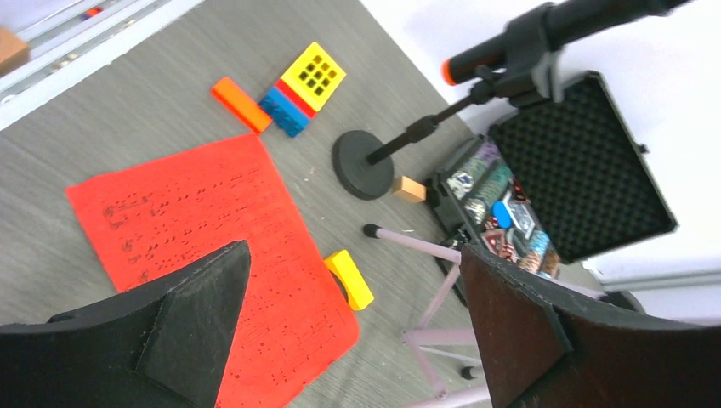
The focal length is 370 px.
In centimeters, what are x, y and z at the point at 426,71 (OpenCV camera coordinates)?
(13.4, -27.0, 74.3)

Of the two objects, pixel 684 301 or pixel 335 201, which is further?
pixel 684 301

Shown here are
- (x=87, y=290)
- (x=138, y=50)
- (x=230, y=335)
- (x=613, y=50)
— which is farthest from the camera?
(x=613, y=50)

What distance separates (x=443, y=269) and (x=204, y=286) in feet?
1.773

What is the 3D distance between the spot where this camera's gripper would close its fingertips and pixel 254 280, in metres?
0.294

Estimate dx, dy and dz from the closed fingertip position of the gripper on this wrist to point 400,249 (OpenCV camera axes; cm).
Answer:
(6.4, 5.0, 41.7)

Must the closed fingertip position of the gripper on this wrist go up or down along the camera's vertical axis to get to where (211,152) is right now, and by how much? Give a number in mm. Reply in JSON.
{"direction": "up", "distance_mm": 78}

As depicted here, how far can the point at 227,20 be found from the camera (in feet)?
1.596

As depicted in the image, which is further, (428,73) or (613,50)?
(428,73)

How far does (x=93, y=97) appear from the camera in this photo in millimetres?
364

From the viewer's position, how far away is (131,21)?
41.6cm

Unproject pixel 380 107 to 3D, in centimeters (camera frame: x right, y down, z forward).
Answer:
(3.4, -16.7, 63.1)

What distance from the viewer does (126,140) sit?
37.2cm

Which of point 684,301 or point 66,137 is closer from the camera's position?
point 66,137

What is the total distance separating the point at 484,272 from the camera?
4.73 inches

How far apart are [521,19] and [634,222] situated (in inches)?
21.19

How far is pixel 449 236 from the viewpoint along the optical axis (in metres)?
0.605

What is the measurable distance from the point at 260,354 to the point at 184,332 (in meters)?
0.331

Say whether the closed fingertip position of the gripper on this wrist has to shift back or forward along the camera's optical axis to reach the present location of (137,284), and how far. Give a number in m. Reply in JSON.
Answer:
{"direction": "forward", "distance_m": 0.192}

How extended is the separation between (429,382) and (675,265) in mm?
765

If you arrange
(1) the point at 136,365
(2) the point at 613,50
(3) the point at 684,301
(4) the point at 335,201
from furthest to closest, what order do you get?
(3) the point at 684,301 → (2) the point at 613,50 → (4) the point at 335,201 → (1) the point at 136,365

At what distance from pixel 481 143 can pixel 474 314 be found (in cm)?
61.1

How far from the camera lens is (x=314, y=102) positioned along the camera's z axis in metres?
0.498

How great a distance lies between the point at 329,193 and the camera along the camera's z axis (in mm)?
513

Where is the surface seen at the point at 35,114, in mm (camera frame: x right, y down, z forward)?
(-297, -83, 332)

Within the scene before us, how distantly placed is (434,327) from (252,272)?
301 mm

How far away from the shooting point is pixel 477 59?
0.389 metres
